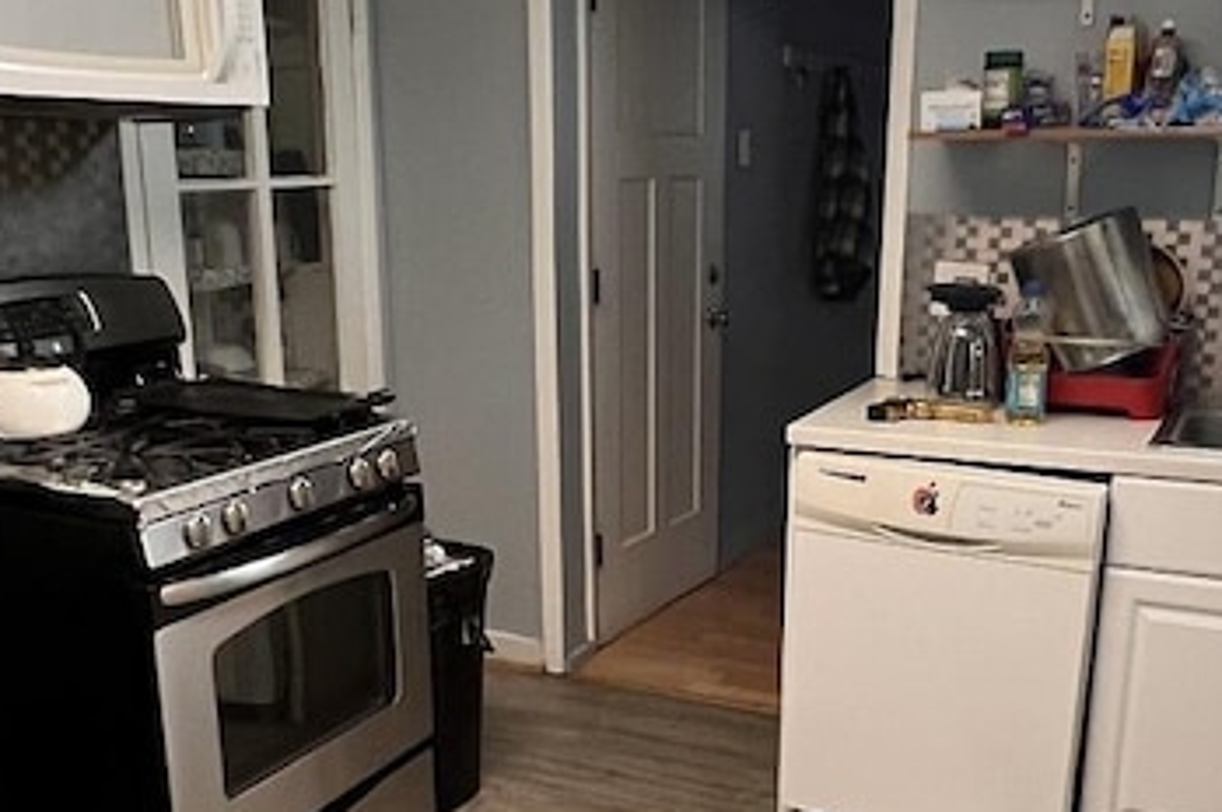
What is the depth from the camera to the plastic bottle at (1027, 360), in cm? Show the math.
Edges: (1031, 304), (1022, 421)
True size parallel to the image plane ≈ 23.3 cm
Size in the image = sqrt((1031 - 1022)^2 + (421 - 304)^2) = 117 px
Focal length ≈ 1410 px
Distance from the camera = focal length * true size / size in the image = 1410 * 23.3 / 117 = 280.8 cm
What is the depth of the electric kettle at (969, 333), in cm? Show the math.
Edges: (963, 276), (966, 404)
True size parallel to the image plane ≈ 26.6 cm
Size in the image = sqrt((966 - 963)^2 + (404 - 276)^2) = 128 px
Distance from the camera = focal length * true size / size in the image = 1410 * 26.6 / 128 = 293.0 cm
